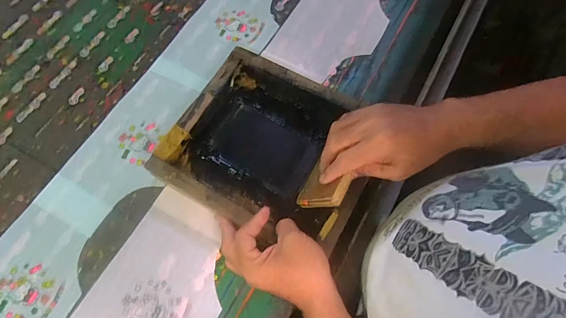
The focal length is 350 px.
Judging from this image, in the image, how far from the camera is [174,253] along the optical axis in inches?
19.25

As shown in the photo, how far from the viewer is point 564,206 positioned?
26.2 cm

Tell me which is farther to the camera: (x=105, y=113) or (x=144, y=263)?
(x=105, y=113)

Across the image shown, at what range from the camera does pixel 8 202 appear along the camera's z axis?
0.53 metres

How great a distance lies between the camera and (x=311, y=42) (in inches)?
25.36

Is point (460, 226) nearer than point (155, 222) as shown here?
Yes

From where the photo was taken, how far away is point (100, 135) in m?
0.56

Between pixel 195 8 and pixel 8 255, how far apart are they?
524 mm

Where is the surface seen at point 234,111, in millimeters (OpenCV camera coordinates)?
(-81, -78, 582)

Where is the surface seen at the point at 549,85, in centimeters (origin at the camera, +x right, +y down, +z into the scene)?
(30.4, -8.4, 40.7)

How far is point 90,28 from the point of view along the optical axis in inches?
26.15

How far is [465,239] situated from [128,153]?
1.579 feet

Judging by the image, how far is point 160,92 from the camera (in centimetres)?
59.7

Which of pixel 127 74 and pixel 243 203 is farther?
pixel 127 74

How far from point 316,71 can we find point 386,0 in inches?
8.62

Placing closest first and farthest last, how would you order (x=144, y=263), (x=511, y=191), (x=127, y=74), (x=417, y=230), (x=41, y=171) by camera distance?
(x=511, y=191) < (x=417, y=230) < (x=144, y=263) < (x=41, y=171) < (x=127, y=74)

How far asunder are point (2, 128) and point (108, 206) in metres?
0.25

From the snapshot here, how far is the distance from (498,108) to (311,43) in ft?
1.13

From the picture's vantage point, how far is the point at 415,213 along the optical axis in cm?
40.1

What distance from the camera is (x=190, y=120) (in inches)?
20.91

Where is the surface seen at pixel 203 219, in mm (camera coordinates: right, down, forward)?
(-117, 89, 510)

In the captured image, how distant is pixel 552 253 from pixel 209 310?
377 mm

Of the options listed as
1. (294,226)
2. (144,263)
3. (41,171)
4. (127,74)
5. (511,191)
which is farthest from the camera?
(127,74)
